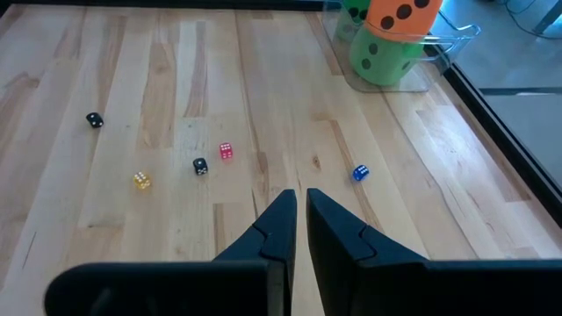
**Looking at this image, which object is closer to the gripper's fingertips: the small black die at (94, 118) or the blue die at (362, 171)?
A: the blue die
B: the small black die**
A

**To bring the pink die at (225, 148) to the blue die at (362, 171), should the robot move it toward the left or the right side of the image?
A: left
B: right**
B

**Which way should someone move the orange-red die at (400, 18) so it appears centred left-to-right in the photo, with the camera unchanged?
A: left
B: right**
A

**Relative to the photo, should the orange-red die at (400, 18) be pushed down or up so it arrives at the blue die at (362, 171)?
A: up
B: down**
B

**Judging by the image, which way, down or up, should the pink die at (225, 148) go to reach the orange-red die at (400, 18)?
A: up
B: down**
A

